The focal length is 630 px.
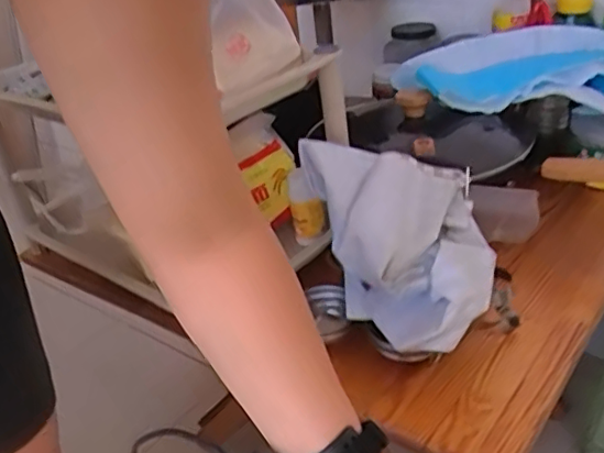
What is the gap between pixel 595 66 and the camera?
0.904 metres

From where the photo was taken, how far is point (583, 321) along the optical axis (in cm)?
67.7

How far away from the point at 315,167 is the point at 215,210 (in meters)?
0.308

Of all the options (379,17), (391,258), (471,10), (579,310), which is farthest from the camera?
(379,17)

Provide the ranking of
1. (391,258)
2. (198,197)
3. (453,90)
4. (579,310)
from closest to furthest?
(198,197) → (391,258) → (579,310) → (453,90)

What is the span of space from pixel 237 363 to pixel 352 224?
0.236m

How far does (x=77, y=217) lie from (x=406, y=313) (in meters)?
0.527

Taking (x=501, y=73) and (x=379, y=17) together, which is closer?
(x=501, y=73)

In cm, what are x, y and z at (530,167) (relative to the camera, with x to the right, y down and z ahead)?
(29.8, -7.7, 82.4)

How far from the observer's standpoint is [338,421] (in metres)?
0.412

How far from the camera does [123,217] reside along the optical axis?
1.237ft

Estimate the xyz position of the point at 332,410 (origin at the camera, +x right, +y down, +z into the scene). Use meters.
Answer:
(0.020, 0.120, 0.413)

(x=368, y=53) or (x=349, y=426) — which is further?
(x=368, y=53)

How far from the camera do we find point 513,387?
24.53 inches

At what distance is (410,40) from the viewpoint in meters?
1.154

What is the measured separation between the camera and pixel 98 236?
0.920m

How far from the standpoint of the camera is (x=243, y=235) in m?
0.381

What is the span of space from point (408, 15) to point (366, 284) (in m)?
0.742

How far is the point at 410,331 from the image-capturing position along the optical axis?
2.040 feet

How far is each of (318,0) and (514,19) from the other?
338 millimetres

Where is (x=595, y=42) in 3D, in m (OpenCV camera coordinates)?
(0.427, -0.268, 0.921)

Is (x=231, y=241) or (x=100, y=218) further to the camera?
(x=100, y=218)

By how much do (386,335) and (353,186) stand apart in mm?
153
